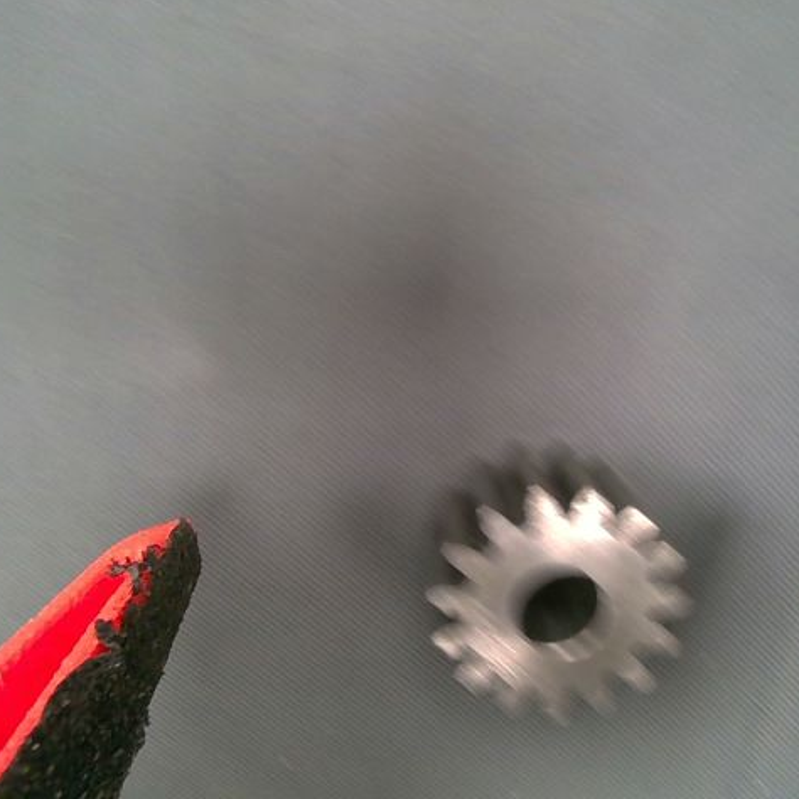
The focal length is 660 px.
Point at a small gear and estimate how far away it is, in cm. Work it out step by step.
Position in the image: (590, 546)
Opposite edges: (463, 579), (665, 627)
Span in pixels = √((665 - 463)² + (627 - 579)²) = 208 px
Physical span ≈ 3.5 cm
Distance = focal length × physical span / span in pixels = 660 × 3.5 / 208 = 11.1 cm
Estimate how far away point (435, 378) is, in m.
0.12
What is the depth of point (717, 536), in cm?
13.1
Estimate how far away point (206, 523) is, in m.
0.12
